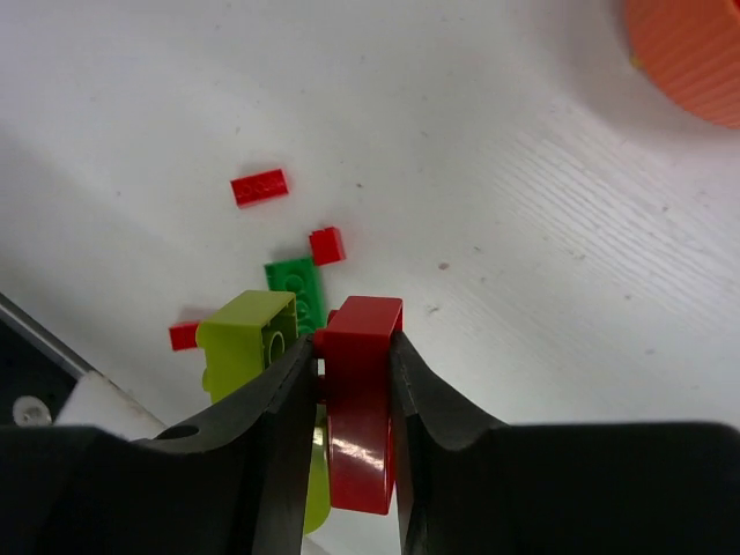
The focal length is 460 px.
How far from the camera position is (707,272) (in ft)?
0.830

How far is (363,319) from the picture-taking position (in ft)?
0.458

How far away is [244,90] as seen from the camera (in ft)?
0.921

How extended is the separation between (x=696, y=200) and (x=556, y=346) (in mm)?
110

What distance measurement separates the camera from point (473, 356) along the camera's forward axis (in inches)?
11.04

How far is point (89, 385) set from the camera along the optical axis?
32.2 centimetres

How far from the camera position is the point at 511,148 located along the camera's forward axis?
261mm

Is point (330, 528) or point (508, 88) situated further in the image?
point (330, 528)

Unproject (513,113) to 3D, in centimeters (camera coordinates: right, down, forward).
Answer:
(8.0, -9.5, 25.8)

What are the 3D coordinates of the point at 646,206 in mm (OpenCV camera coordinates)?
(154, -42, 254)

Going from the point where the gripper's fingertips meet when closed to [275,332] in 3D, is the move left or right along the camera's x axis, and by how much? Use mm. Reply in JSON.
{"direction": "left", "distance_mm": 26}

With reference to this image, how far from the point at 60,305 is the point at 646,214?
386 millimetres

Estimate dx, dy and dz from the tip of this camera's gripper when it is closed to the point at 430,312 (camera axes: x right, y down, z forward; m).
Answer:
(0.041, 0.000, 0.132)

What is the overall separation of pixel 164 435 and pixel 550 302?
0.241 metres

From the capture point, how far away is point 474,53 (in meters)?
0.257

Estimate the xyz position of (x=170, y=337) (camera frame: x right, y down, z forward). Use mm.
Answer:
(-131, 37, 296)

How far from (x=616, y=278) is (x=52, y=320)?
0.377 metres

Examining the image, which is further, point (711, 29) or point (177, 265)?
point (177, 265)

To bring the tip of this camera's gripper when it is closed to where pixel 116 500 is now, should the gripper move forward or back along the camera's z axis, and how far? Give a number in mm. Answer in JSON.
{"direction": "back", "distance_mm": 112}

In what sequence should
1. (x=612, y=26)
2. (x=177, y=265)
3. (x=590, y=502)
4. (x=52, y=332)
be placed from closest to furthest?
(x=590, y=502), (x=612, y=26), (x=177, y=265), (x=52, y=332)

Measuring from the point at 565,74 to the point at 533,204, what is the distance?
7.3 cm

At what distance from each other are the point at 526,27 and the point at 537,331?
0.566 ft

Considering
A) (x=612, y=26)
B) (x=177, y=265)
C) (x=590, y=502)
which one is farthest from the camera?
(x=177, y=265)

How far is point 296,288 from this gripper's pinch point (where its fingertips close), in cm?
14.0

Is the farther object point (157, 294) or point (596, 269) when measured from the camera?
point (157, 294)

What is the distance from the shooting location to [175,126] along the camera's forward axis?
0.291 metres

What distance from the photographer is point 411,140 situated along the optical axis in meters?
0.269
